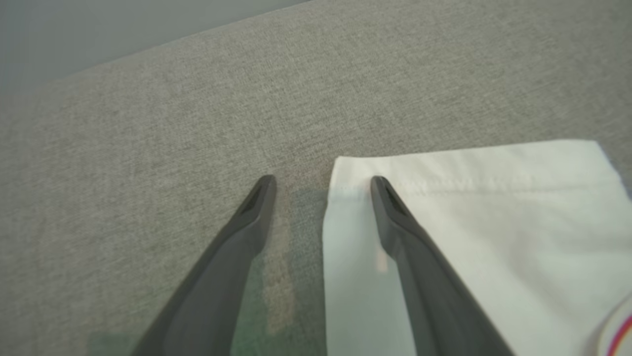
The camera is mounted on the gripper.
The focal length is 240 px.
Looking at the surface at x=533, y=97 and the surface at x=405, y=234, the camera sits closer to the surface at x=405, y=234.
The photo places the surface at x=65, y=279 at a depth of 8.8 cm.
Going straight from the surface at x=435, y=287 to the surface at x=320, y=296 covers 4.3 cm.
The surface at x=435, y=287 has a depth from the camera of 6.0 cm.
